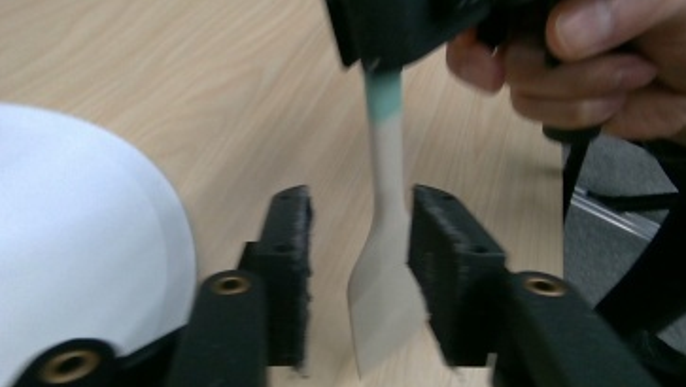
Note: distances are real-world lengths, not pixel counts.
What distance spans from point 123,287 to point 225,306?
0.433 feet

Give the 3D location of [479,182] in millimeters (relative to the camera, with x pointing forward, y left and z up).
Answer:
(285, -93, 8)

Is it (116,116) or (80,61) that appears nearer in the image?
(116,116)

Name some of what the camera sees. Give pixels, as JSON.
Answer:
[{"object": "spatula blade", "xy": [384, 280]}]

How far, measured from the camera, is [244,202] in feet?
0.74

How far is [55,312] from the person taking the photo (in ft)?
0.51

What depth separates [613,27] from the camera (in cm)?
13.7

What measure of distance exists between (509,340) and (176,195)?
0.17 m

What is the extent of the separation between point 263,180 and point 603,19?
0.17m

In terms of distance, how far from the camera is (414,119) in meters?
0.31

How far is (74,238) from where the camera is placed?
176 millimetres

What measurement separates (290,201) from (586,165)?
5.316 feet

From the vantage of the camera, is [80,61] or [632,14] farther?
[80,61]

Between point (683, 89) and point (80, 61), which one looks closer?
point (683, 89)

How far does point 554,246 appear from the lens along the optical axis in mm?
267

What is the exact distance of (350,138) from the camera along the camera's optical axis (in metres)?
0.28

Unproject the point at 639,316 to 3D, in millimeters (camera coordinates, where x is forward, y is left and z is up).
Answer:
(418, -295, -122)

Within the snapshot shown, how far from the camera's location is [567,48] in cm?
14.1
